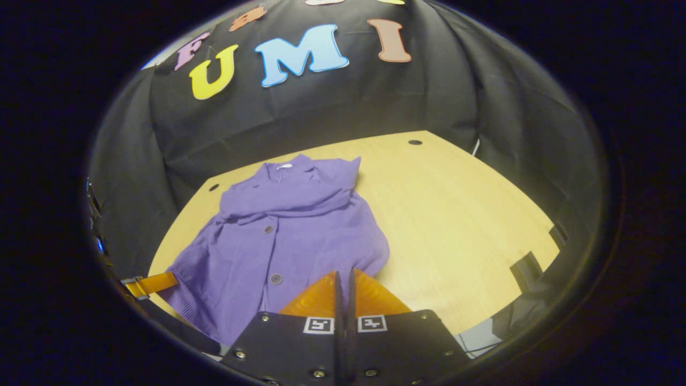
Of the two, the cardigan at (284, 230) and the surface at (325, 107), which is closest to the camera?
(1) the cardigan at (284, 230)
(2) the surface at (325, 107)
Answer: (1)
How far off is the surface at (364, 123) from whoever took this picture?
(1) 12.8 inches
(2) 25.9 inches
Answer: (2)
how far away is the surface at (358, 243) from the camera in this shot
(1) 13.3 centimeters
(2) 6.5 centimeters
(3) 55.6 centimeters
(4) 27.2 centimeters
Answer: (4)
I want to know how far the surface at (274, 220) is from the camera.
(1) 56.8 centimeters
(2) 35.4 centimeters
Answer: (2)
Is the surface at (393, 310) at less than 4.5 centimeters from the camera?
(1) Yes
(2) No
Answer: (2)
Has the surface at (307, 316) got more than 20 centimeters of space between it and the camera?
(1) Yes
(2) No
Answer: (2)
